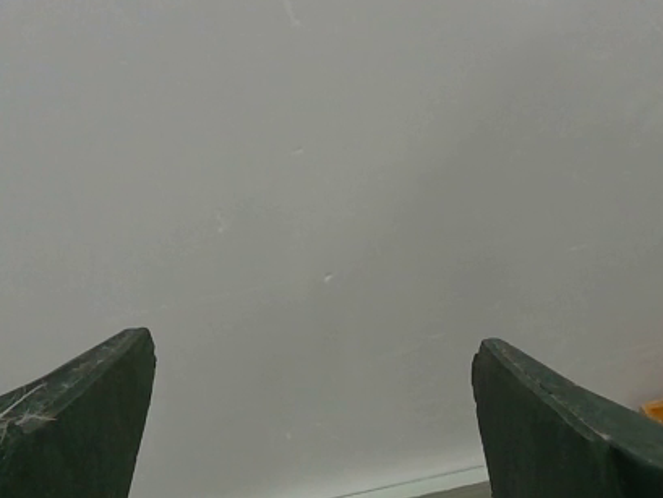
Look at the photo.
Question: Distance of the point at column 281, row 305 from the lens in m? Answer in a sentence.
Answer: The camera sees the point at column 281, row 305 at a depth of 0.474 m.

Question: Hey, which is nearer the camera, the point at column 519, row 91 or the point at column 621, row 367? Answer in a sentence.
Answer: Looking at the point at column 519, row 91 and the point at column 621, row 367, what sits nearer the lens is the point at column 519, row 91.

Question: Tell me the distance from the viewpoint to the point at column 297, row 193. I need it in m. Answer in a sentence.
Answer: The point at column 297, row 193 has a depth from the camera of 0.431 m.

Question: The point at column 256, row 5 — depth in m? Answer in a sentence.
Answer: The image puts the point at column 256, row 5 at a depth of 0.369 m.

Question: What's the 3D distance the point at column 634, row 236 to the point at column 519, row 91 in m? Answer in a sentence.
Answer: Taking depth into account, the point at column 634, row 236 and the point at column 519, row 91 are 0.163 m apart.

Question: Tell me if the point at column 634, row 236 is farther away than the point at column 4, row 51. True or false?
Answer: True

